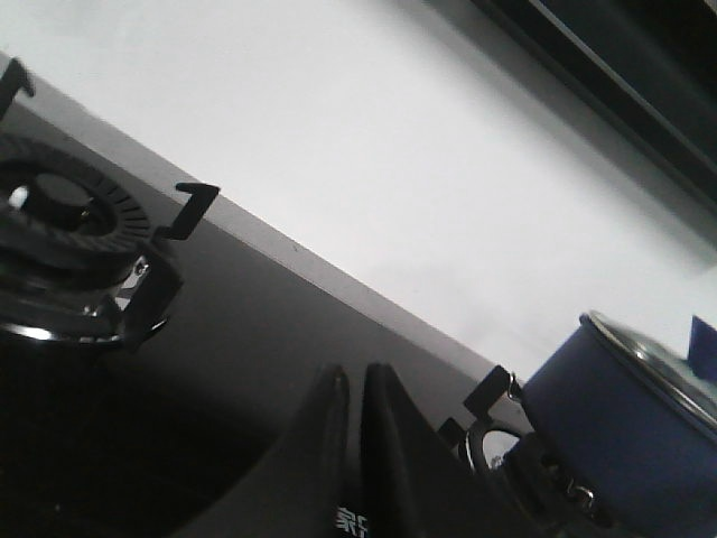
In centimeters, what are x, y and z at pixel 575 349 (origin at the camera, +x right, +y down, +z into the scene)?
(15.5, 7.4, 40.0)

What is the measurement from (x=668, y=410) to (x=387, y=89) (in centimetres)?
37.9

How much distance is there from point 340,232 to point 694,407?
378 mm

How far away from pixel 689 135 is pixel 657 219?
122mm

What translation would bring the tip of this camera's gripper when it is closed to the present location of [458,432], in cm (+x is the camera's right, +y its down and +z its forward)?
(8.5, 12.4, 35.4)

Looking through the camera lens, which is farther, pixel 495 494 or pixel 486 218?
pixel 486 218

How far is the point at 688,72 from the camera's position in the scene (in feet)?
1.817

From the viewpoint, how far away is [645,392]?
34.4 cm

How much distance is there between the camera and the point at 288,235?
610 millimetres

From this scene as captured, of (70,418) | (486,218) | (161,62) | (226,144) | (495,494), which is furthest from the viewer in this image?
(486,218)

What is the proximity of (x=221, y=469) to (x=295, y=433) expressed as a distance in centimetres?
21.1

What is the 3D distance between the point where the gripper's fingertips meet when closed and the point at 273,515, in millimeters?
54

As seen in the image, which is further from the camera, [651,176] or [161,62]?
[651,176]

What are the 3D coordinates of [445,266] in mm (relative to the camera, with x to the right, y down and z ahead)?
(101, 23, 646)

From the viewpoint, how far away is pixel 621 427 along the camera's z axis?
1.148ft

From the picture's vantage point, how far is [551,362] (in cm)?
41.9

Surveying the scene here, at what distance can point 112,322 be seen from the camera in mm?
280

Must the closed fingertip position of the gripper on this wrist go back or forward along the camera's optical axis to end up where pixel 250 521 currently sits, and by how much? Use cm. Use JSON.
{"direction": "back", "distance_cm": 5.5}

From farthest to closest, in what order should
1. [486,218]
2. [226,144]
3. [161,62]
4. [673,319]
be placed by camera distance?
[673,319] > [486,218] > [226,144] > [161,62]

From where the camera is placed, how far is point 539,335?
2.275 feet

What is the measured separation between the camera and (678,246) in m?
0.666

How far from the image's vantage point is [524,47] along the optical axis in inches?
21.10

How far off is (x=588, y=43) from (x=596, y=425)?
0.348 meters

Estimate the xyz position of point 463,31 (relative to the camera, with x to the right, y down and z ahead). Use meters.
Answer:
(0.103, -0.212, 0.550)

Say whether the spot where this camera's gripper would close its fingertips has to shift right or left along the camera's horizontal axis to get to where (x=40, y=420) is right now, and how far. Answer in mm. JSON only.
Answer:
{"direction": "left", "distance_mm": 131}

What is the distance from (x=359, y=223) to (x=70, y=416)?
16.00 inches

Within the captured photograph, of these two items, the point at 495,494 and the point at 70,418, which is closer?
the point at 70,418
